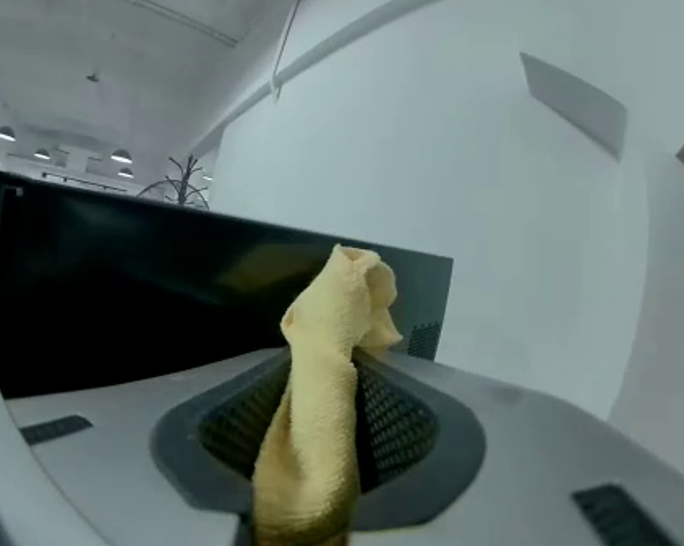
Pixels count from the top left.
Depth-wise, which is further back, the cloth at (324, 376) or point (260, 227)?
point (260, 227)
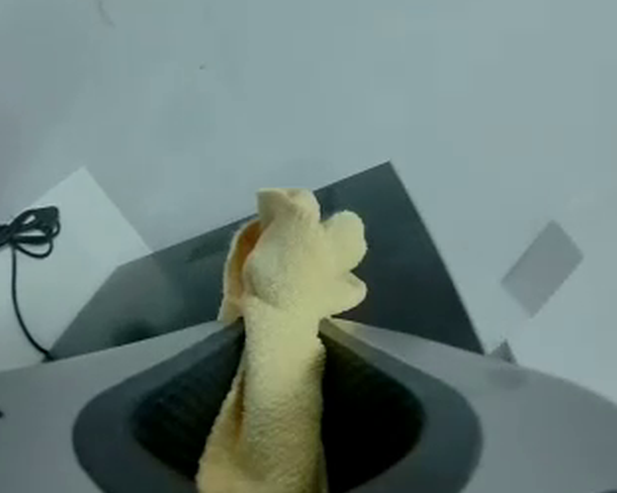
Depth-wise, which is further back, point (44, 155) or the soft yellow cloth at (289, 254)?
point (44, 155)
